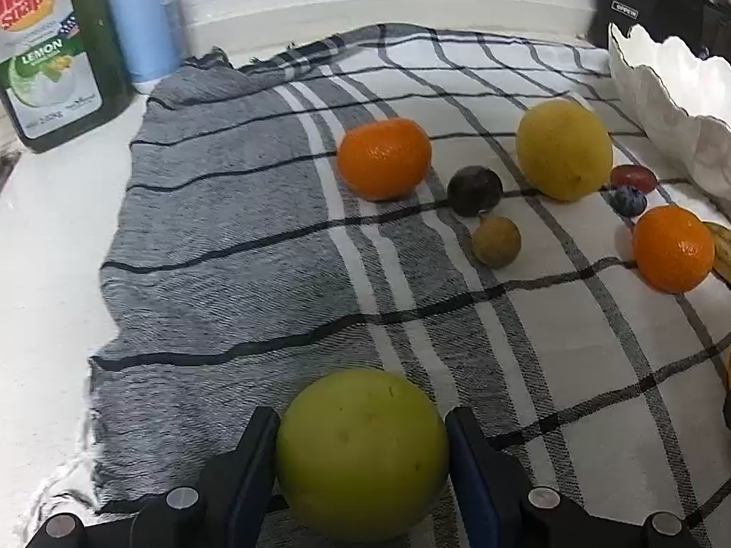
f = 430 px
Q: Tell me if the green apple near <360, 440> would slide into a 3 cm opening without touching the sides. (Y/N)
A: N
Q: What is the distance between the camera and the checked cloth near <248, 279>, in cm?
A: about 18.7 cm
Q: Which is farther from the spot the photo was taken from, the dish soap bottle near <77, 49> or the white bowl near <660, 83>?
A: the dish soap bottle
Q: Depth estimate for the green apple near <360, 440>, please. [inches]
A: about 3.6 in
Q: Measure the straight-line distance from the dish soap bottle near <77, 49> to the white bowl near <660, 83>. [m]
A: about 0.422 m
